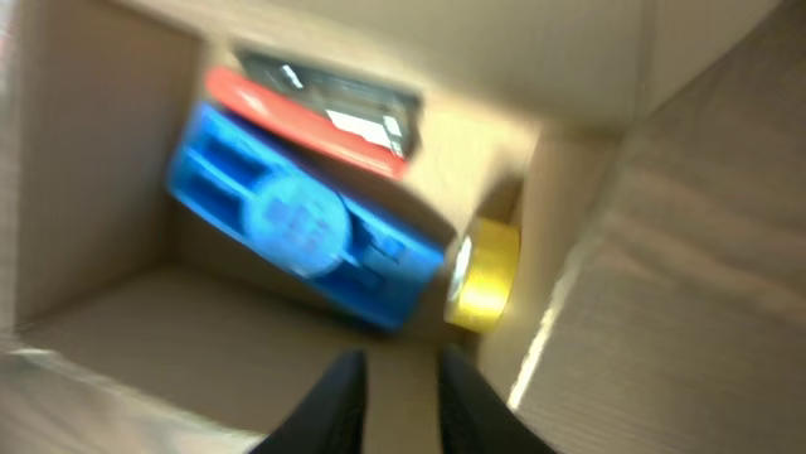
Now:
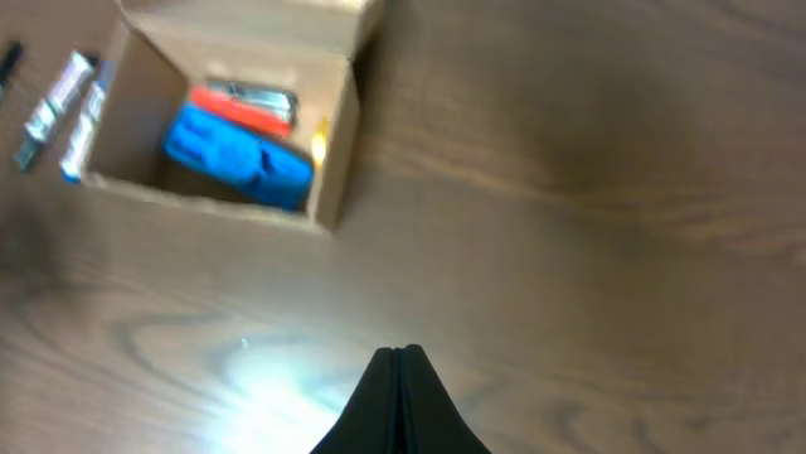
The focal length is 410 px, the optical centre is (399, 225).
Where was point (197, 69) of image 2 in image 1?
[211, 27]
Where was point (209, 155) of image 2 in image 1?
[252, 212]
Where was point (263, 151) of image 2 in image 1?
[352, 217]
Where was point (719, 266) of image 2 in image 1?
out of view
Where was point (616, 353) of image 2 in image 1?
out of view
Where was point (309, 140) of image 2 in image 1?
[439, 182]
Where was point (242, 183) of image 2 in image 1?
[315, 276]
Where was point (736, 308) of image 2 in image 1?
out of view
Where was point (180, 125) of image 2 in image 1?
[197, 144]
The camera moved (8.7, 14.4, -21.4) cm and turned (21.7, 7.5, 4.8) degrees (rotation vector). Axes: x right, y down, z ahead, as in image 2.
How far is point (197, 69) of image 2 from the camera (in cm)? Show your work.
In image 1: (211, 27)
Lens distortion: small
Without the rotation = (211, 27) rotated by (-21.7, -7.5, -4.8) degrees = (154, 206)
Disparity in y = 206 − 69 = 137 px
Pixels from centre = 206 − 225 = -19 px
Depth = (focal length × move down − pixels from centre × move ahead) / disparity = (410 × 14.4 − (-19) × (-21.4)) / 137 = (5904 − 406.6) / 137 = 5497.4 / 137 = 40.1 cm
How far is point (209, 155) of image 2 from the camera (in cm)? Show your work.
In image 1: (252, 212)
Lens distortion: small
Without the rotation = (252, 212) rotated by (-21.7, -7.5, -4.8) degrees = (181, 395)
Disparity in y = 395 − 155 = 240 px
Pixels from centre = 395 − 225 = 170 px
Depth = (focal length × move down − pixels from centre × move ahead) / disparity = (410 × 14.4 − 170 × (-21.4)) / 240 = (5904 − (-3638)) / 240 = 9542 / 240 = 39.8 cm
